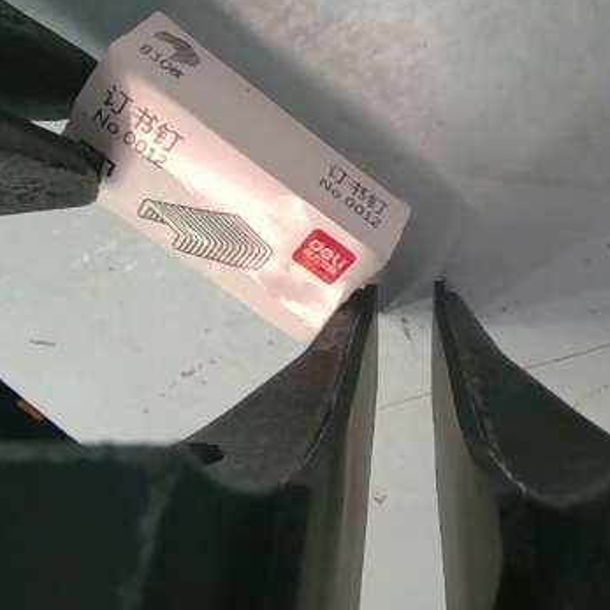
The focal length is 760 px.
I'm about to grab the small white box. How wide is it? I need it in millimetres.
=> Roughly 29 millimeters.
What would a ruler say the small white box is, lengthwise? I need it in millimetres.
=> Estimated 53 millimeters.
